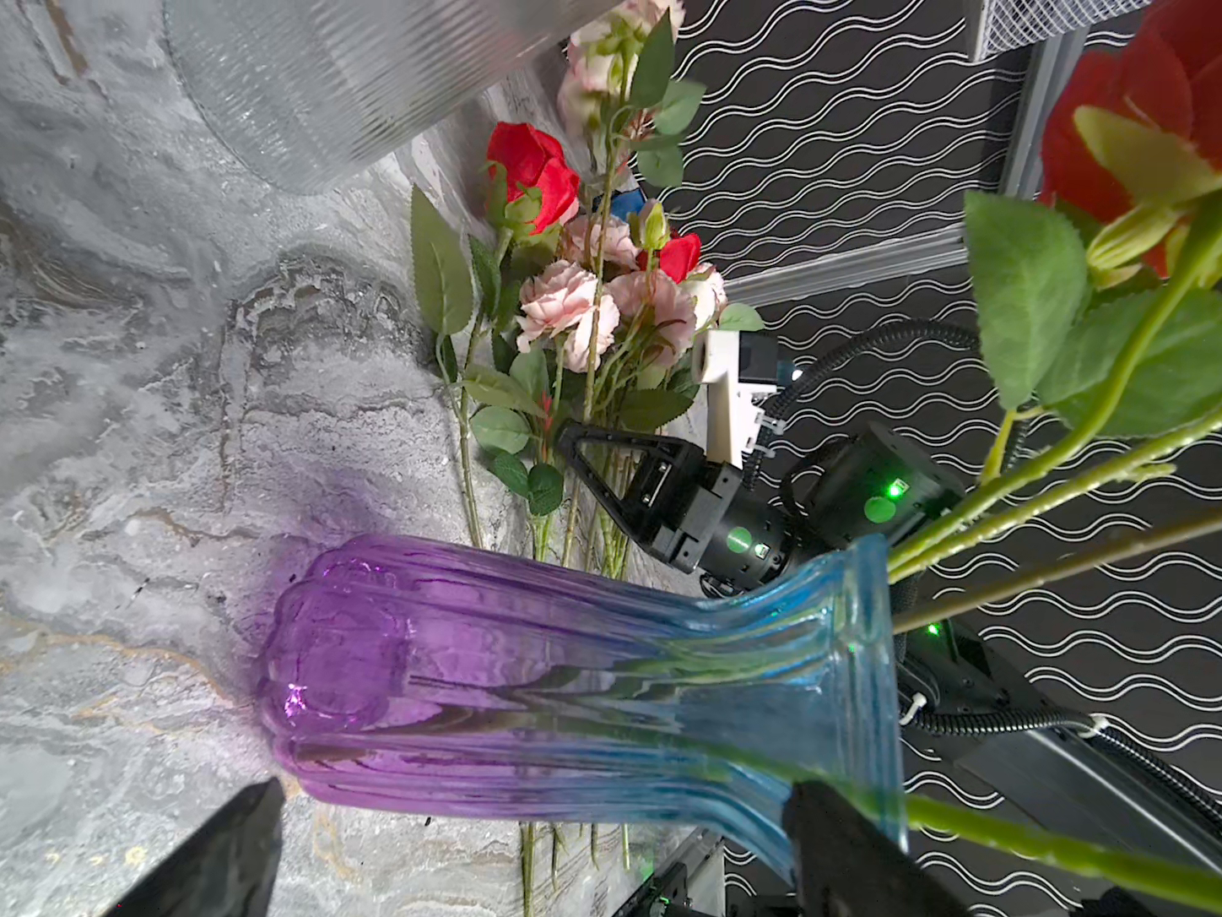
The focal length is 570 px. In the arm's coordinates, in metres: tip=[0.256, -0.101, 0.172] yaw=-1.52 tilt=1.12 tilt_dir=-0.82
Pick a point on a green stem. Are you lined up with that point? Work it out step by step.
Green stem: pixel (1192, 265)
Spot straight below the gripper: (86, 695)
Gap right in the image ≈ 0.103 m
Gap up in the image ≈ 0.102 m
Image right, in the arm's axes = (cos(yaw), sin(yaw)) = (cos(-1.52), sin(-1.52)) = (0.051, -0.999)
Image up, in the arm's axes = (-sin(yaw), cos(yaw)) = (0.999, 0.051)
Move = gap right · image right + gap up · image up = 0.103 · (0.051, -0.999) + 0.102 · (0.999, 0.051) = (0.107, -0.098) m
Target = tip + move = (0.256, -0.101) + (0.107, -0.098) = (0.363, -0.199) m
Length of the move = √(0.107² + (-0.098)²) = 0.145 m
Lined up (within 0.02 m)? 0.145 ≥ 0.02, so no
